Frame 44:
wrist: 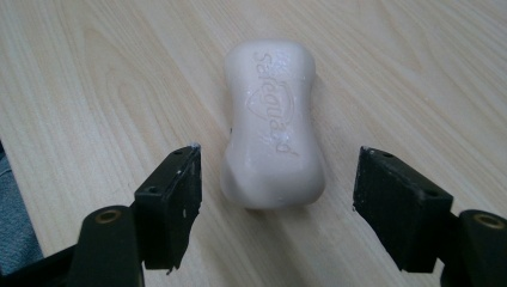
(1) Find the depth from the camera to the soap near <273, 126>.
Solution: Approx. 4.8 inches.
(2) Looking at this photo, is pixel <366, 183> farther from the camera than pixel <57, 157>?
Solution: No.
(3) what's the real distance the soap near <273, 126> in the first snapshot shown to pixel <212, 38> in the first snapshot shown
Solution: Approx. 3.5 inches.
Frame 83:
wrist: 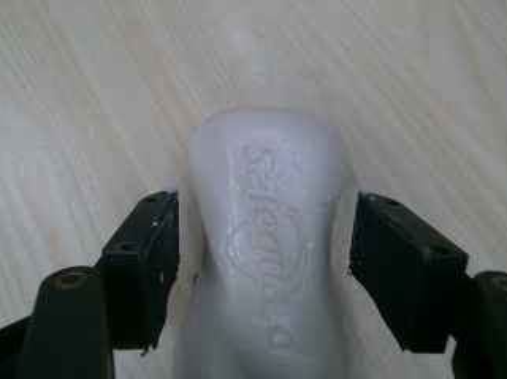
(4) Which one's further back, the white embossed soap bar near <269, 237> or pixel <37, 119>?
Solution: Pixel <37, 119>.
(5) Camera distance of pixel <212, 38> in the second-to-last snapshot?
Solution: Approx. 6.9 inches.
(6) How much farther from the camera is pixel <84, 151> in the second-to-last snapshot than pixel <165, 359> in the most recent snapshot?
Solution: 1.4 inches.
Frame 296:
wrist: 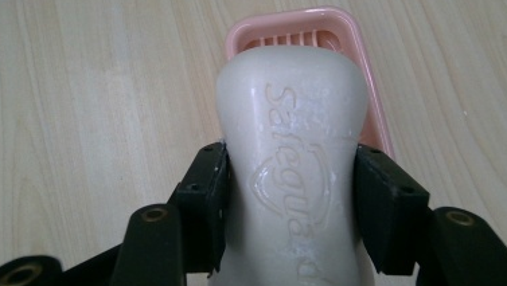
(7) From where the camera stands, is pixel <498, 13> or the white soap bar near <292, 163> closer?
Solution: The white soap bar near <292, 163>.
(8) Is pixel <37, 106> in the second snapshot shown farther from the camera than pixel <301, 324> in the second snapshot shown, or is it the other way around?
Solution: Pixel <37, 106> in the second snapshot shown.
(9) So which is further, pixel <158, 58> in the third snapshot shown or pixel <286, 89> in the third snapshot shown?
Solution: Pixel <158, 58> in the third snapshot shown.
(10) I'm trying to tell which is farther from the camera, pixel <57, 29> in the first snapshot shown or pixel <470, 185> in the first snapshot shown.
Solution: Pixel <57, 29> in the first snapshot shown.
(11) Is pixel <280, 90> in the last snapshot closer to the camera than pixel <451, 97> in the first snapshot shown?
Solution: Yes.
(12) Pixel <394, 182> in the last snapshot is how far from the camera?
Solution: Approx. 2.7 inches.
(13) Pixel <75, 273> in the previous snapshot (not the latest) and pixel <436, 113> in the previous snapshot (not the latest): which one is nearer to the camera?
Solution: Pixel <75, 273> in the previous snapshot (not the latest).
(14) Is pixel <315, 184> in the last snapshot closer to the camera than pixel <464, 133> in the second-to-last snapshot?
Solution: Yes.
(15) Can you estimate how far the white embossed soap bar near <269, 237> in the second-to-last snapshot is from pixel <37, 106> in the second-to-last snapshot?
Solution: Approx. 4.3 inches.
